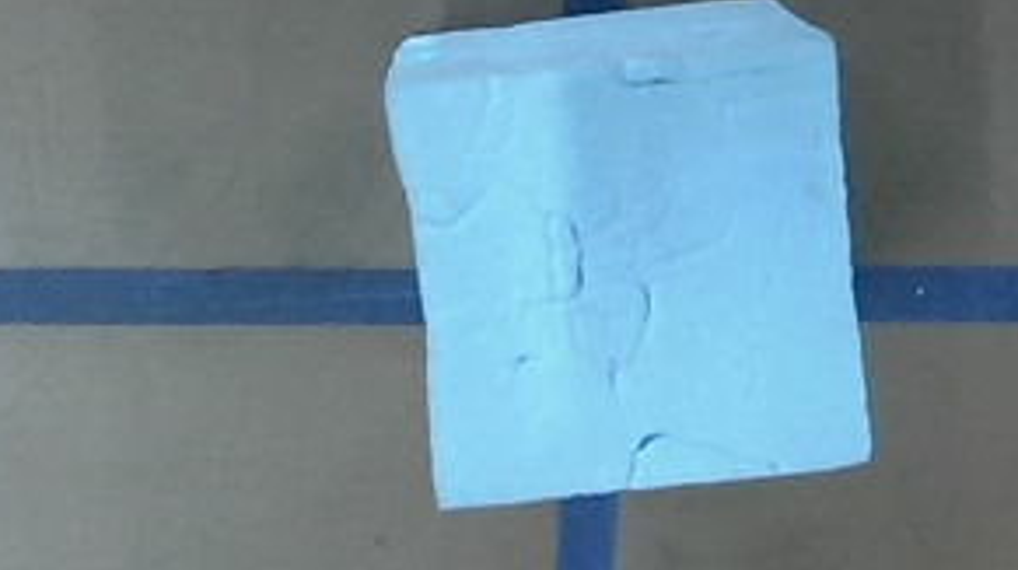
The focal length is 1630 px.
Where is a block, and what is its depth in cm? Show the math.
Position in the image: (627, 190)
Edges: (423, 274), (843, 227)
Size in the image = sqrt((843 - 423)**2 + (274 - 227)**2) = 423 px
Real size ~ 5.5 cm
Depth = focal length * real size / size in the image = 1630 * 5.5 / 423 = 21.2 cm
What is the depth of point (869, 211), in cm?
27.3
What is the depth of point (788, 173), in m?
0.211
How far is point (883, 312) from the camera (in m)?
0.277
